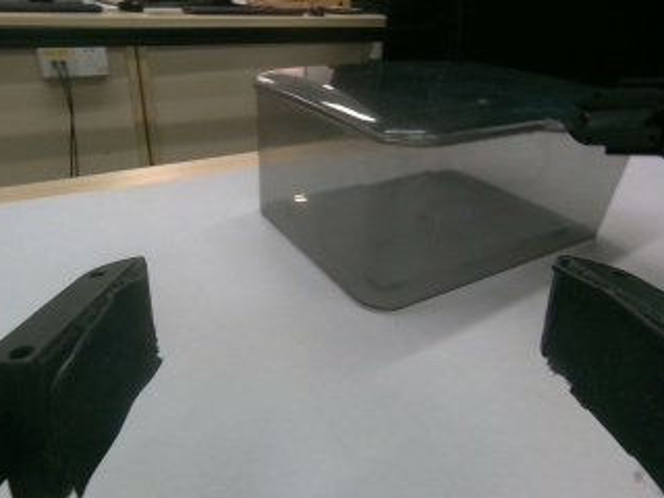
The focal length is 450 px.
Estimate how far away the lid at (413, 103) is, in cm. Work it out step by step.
True span ≈ 16.3 cm
Endpoints: (301, 103), (575, 103)
Apparent span = 575 - 301 = 274 px
Distance from the camera = focal length * true span / apparent span = 450 * 16.3 / 274 = 26.8 cm
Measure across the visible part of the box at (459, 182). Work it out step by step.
True span ≈ 25.2 cm
Endpoints: (259, 190), (618, 177)
Apparent span = sqrt((618 - 259)^2 + (190 - 177)^2) = 359 px
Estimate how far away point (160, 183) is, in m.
0.396
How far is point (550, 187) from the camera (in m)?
0.276
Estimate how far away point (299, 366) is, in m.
0.218
